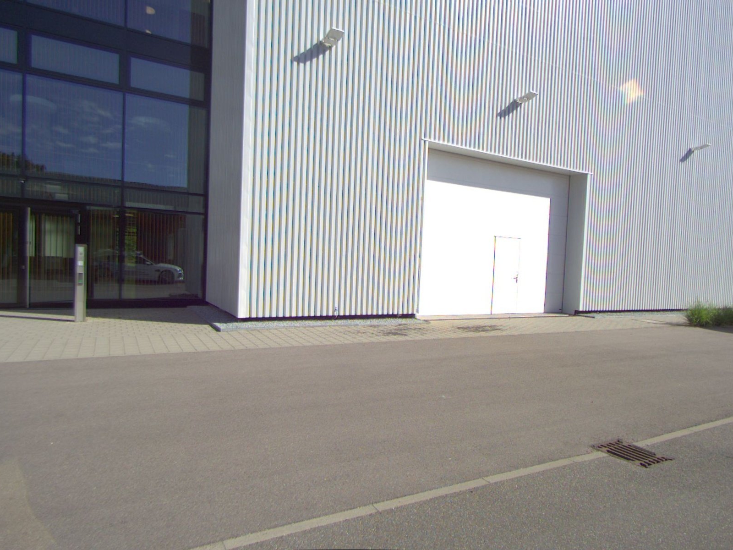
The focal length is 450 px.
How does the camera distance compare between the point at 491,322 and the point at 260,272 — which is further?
the point at 491,322

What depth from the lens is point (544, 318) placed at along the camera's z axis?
12.6 m

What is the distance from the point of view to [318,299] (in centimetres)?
1022

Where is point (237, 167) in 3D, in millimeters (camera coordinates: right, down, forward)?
(-2681, -2132, 9266)

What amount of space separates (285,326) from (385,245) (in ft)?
10.8

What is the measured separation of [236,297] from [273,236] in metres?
1.45

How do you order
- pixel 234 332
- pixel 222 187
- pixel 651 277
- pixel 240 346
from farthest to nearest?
pixel 651 277 > pixel 222 187 > pixel 234 332 > pixel 240 346

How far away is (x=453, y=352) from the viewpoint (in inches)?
301

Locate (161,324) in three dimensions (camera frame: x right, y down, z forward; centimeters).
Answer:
(-403, 92, 869)

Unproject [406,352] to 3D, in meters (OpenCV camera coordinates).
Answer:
(0.65, 1.23, 7.47)

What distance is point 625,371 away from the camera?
709cm

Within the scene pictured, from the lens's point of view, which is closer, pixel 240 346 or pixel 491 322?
pixel 240 346

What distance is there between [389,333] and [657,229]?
13234 mm

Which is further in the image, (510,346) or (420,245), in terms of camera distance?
(420,245)

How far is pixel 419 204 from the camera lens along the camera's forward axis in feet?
37.7

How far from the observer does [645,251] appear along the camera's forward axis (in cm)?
1663

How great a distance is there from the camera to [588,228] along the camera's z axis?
14941 mm

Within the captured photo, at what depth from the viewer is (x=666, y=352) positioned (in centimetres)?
882

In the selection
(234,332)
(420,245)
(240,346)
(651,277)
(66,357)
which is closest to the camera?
(66,357)

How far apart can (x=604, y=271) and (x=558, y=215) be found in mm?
2448

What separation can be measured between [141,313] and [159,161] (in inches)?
166

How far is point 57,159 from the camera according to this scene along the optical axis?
35.2 feet

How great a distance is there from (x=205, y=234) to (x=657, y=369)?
35.2ft
